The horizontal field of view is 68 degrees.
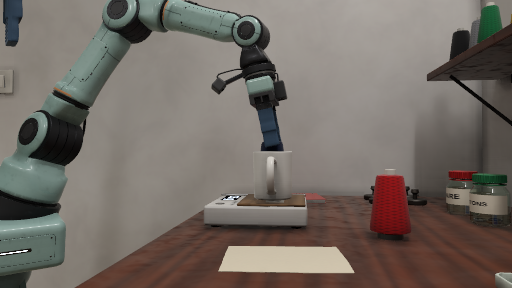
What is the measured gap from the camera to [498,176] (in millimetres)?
711

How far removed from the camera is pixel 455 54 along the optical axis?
1.04 metres

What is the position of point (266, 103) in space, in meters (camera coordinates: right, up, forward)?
(0.020, 0.079, 0.737)

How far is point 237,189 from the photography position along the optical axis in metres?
1.29

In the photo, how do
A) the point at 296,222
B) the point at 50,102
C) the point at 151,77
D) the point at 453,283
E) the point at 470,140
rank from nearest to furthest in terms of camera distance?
the point at 453,283
the point at 296,222
the point at 50,102
the point at 470,140
the point at 151,77

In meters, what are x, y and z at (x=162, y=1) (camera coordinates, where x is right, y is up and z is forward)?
(-0.201, 0.306, 0.813)

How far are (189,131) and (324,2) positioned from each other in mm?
632

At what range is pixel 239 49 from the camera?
1.30 m

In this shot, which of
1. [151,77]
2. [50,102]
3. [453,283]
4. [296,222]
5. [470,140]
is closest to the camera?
[453,283]

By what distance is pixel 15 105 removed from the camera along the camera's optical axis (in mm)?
1389

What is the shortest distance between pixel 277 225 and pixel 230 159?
627 mm

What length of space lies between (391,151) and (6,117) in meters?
1.37

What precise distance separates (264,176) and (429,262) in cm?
33.8

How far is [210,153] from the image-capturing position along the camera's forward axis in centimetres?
130.3

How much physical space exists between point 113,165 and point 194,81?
1.359 feet

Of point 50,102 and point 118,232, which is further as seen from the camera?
point 118,232

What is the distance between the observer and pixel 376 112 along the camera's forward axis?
124.3 cm

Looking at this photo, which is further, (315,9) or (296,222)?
(315,9)

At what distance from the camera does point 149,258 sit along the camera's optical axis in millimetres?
503

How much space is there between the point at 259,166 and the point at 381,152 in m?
0.64

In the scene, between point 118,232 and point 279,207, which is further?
point 118,232

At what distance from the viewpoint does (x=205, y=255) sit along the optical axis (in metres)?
0.52

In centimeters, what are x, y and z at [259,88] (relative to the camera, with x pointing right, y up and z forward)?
(0.7, 10.7, 72.9)
